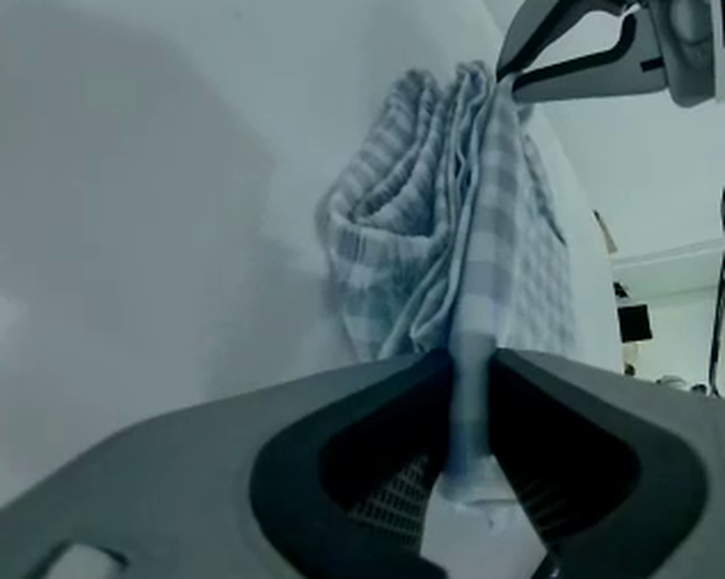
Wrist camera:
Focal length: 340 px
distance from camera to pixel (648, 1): 93 millimetres
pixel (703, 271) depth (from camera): 2552 millimetres
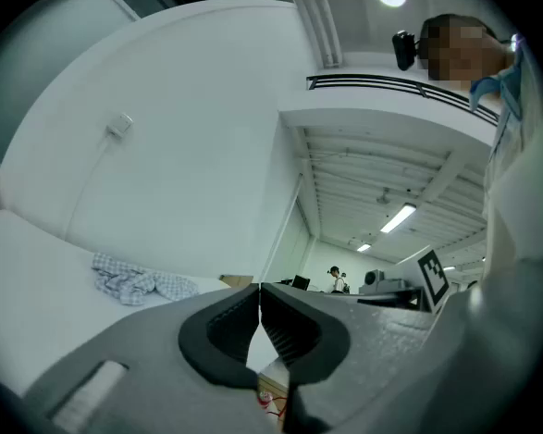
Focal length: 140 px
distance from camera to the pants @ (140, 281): 303 millimetres
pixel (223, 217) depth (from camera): 1001 millimetres
